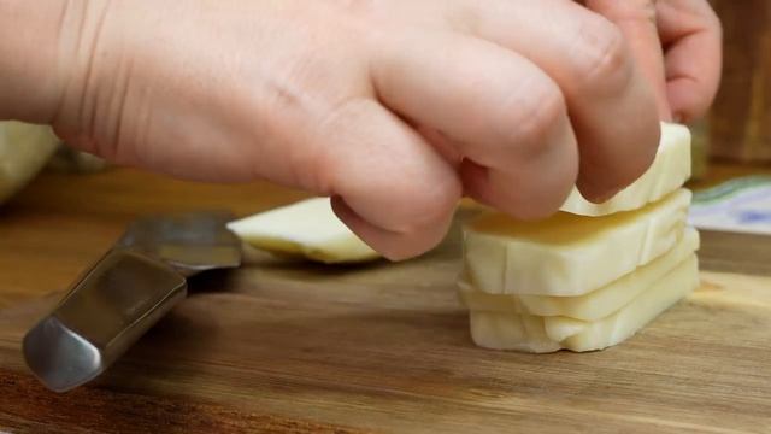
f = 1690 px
Of the knife and point <364, 107>, the camera is closer to point <364, 107>.
Of point <511, 188> and point <0, 349>, the camera is closer to point <511, 188>.
Point <123, 6> lies at roughly 15.0 inches from the camera.
In the real scene, point <364, 107> and the knife at <127, 294> are separated by 3.9 inches, point to point.
